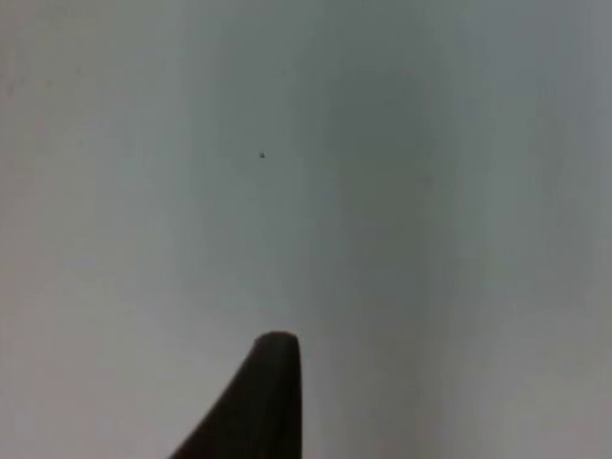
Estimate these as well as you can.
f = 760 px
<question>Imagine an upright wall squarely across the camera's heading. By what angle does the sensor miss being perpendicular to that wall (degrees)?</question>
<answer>3°</answer>
